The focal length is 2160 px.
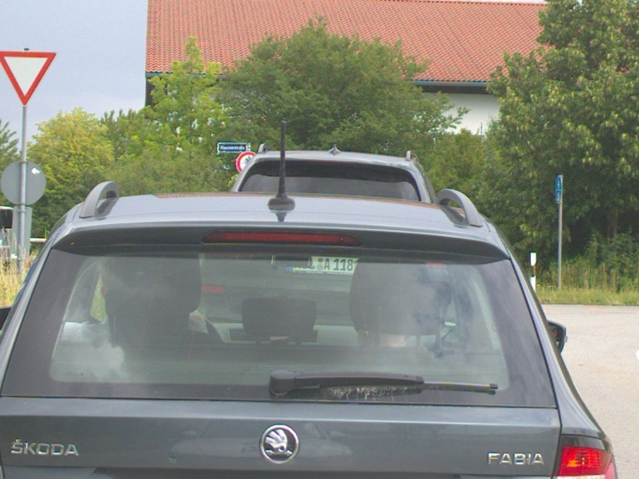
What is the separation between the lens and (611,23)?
5257cm

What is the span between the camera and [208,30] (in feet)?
240

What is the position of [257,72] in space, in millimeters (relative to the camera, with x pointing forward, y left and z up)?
(59315, 1696, 4546)

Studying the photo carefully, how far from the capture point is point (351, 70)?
58018 mm

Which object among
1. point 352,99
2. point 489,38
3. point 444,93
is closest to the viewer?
point 352,99

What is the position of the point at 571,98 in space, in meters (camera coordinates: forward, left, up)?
(50.57, -5.91, 3.29)

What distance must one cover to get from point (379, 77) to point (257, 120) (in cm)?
347

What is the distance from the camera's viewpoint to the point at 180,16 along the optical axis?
75357 millimetres

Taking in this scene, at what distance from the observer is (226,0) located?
3082 inches

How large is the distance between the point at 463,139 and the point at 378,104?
7748 millimetres

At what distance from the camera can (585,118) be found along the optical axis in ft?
165

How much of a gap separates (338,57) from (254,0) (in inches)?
851

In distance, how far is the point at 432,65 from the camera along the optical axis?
2349 inches

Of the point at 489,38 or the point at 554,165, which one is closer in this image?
the point at 554,165

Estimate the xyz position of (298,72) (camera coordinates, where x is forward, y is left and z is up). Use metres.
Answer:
(58.49, 0.57, 4.49)

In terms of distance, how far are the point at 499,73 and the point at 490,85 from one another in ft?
2.09

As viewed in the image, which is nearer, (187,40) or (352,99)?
(352,99)

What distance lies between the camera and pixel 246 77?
6699cm

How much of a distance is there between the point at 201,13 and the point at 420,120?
1953 centimetres

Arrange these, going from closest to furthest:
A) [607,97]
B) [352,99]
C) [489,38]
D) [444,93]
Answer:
[607,97] < [352,99] < [444,93] < [489,38]

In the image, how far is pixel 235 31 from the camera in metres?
73.4

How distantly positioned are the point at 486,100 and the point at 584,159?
1769cm
